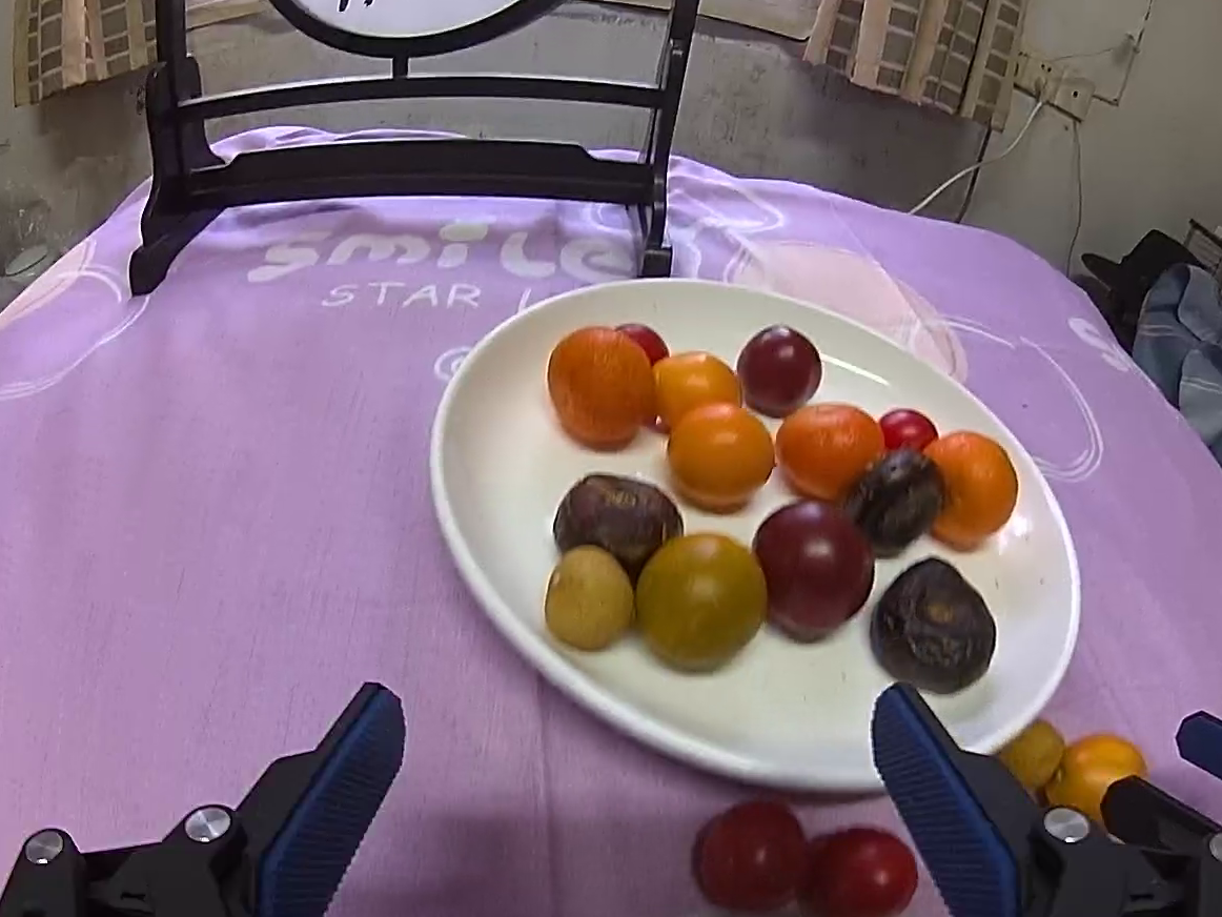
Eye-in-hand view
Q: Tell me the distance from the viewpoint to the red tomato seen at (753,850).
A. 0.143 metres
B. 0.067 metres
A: A. 0.143 metres
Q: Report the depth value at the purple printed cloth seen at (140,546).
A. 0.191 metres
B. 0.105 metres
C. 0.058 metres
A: A. 0.191 metres
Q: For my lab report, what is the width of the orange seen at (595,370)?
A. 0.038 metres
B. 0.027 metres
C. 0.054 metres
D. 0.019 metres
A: A. 0.038 metres
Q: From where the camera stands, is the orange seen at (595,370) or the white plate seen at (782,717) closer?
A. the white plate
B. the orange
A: A. the white plate
